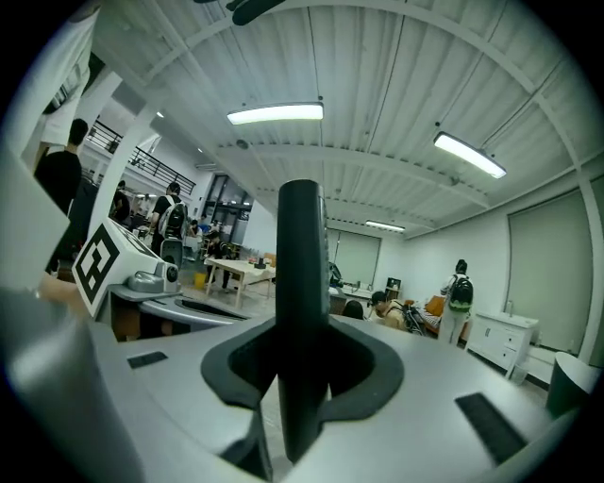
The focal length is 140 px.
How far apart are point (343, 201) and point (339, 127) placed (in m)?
2.348

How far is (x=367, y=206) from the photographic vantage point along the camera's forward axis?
12.126 feet

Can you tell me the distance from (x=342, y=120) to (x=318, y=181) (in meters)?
1.704

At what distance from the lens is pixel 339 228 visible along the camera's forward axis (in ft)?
17.174

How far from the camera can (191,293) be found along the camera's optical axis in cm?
214.8

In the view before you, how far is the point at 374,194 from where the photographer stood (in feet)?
10.124

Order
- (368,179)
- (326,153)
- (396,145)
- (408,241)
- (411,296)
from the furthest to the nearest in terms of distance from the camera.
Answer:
(408,241) → (411,296) → (368,179) → (326,153) → (396,145)

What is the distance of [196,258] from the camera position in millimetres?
3916

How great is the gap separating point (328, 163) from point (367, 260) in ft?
12.546

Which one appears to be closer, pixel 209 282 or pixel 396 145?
pixel 396 145

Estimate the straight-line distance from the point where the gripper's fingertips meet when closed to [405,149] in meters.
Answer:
2.506

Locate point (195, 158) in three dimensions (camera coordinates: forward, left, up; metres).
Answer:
(4.841, 4.746, 3.715)

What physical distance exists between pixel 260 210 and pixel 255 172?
7.108ft

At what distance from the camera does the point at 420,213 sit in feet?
10.383

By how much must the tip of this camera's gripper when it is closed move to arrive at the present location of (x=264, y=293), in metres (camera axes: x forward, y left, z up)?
(3.352, 0.994, -1.231)

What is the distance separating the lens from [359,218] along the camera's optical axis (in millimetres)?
4646

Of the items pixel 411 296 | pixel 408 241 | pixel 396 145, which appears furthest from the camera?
pixel 408 241

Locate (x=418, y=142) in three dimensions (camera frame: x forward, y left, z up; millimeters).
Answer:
(1377, -1543, 1359)

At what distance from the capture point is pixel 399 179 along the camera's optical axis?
226.8 centimetres

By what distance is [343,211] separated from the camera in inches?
176.47

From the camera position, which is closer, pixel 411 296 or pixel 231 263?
pixel 231 263

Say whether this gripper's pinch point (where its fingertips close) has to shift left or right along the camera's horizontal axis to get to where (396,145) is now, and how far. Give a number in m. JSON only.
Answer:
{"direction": "right", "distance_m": 1.319}

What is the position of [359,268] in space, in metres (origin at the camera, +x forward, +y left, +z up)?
(5.074, -2.042, -0.926)

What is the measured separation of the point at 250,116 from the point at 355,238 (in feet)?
15.732

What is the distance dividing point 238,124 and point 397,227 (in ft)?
14.844

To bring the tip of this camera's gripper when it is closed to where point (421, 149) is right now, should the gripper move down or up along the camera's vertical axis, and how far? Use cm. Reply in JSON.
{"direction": "up", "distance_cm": 137.6}

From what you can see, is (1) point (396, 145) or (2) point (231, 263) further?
(2) point (231, 263)
